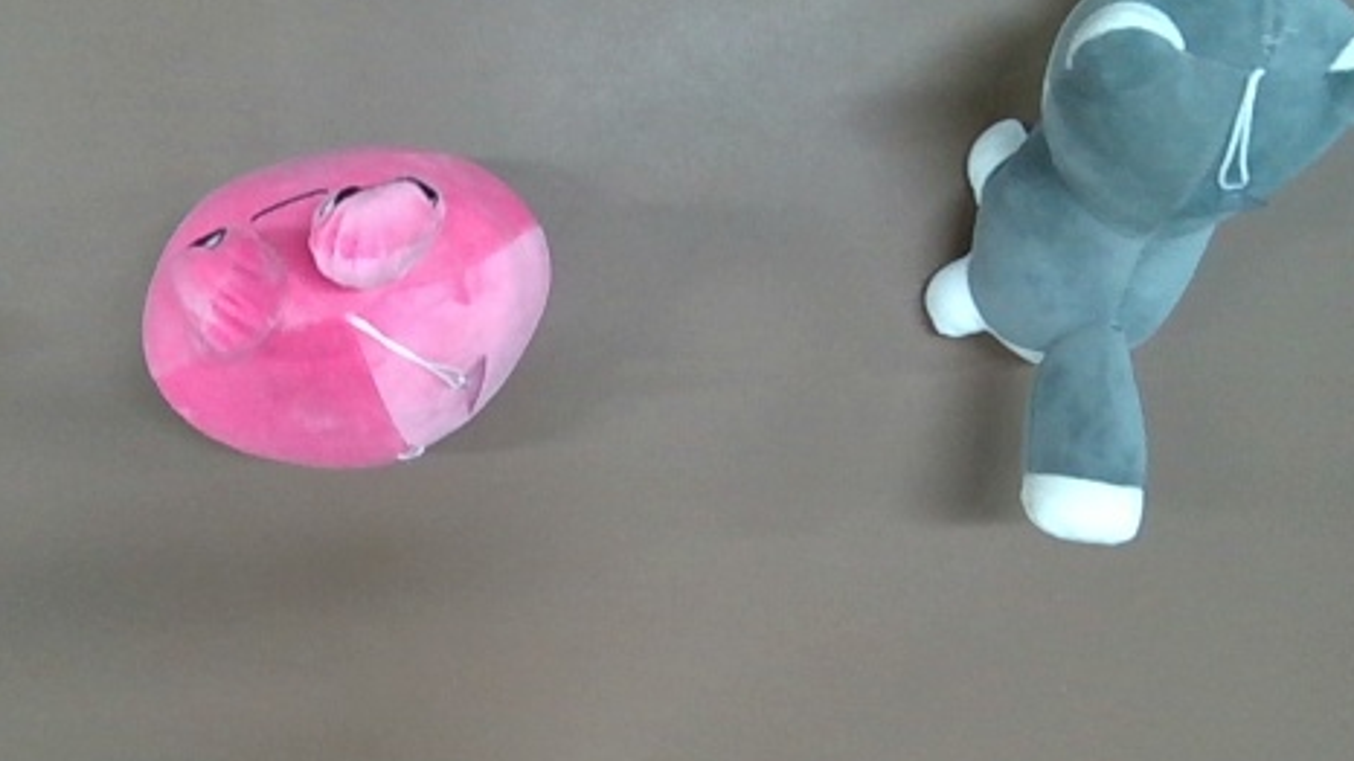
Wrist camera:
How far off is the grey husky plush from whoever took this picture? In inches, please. 18.7
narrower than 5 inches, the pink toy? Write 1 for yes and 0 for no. 0
